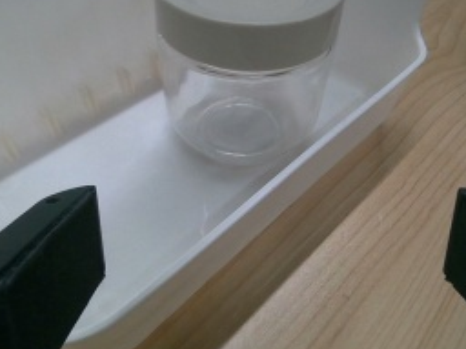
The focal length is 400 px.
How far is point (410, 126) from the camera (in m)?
0.242
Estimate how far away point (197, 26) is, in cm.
13.9
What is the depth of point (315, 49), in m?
0.150
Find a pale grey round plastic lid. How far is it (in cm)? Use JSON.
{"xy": [250, 13], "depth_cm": 14.7}
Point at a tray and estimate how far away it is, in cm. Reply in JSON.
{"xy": [11, 113], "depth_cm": 19.5}
